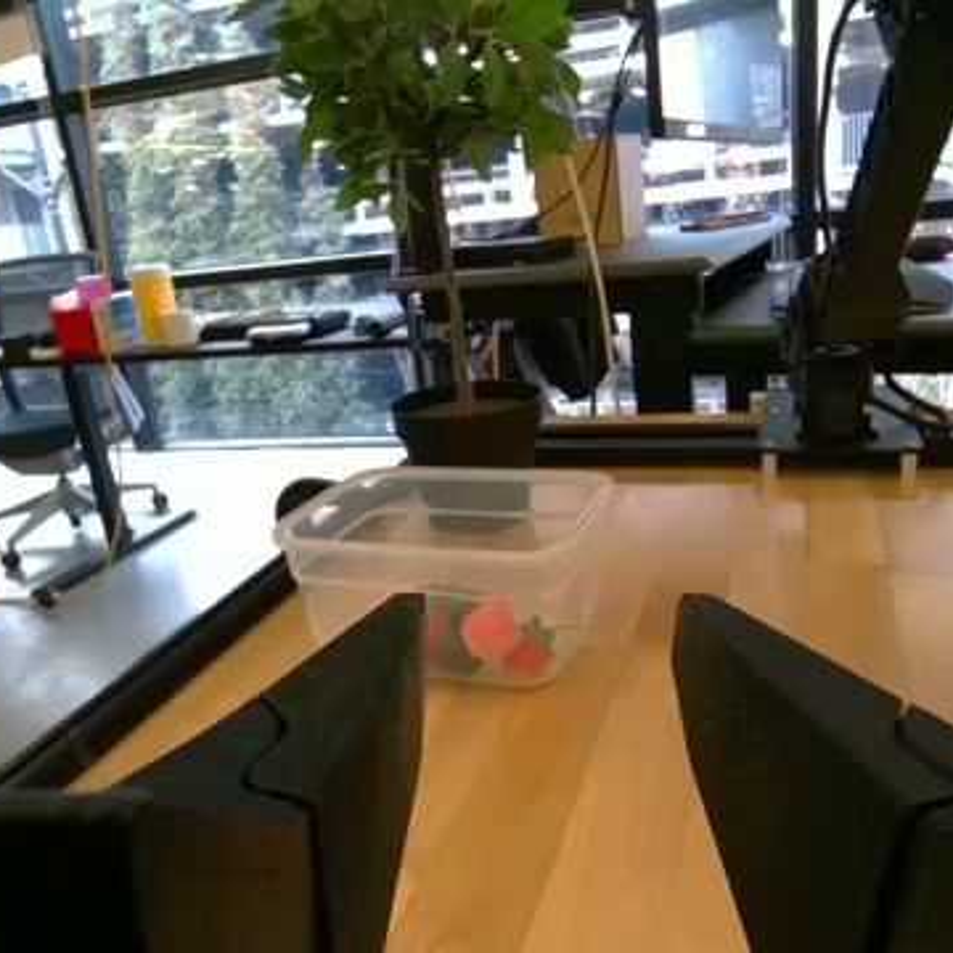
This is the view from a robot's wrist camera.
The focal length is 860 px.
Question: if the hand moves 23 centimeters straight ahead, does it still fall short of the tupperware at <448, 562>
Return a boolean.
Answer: True

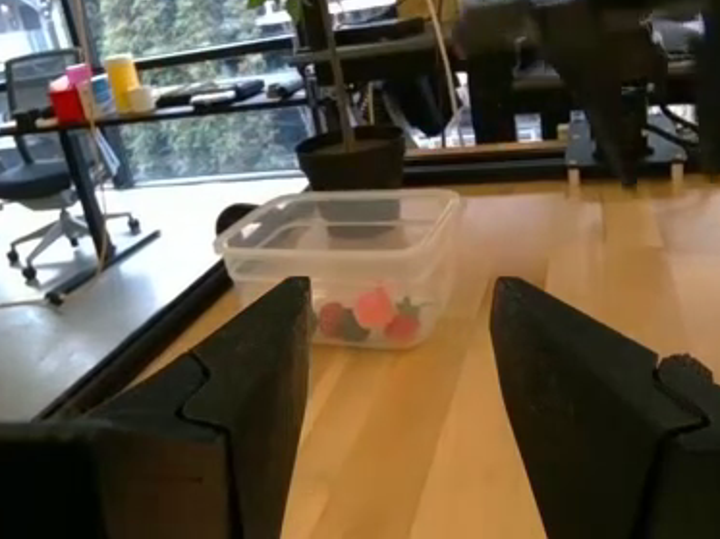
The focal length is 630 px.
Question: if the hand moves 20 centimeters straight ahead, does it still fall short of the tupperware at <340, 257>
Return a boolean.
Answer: True

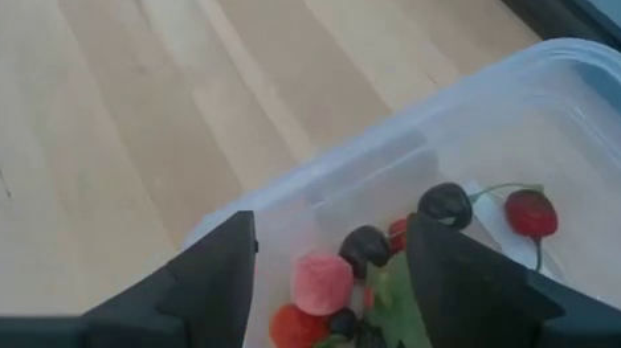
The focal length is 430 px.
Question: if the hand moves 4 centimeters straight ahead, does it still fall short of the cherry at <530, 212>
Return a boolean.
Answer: True

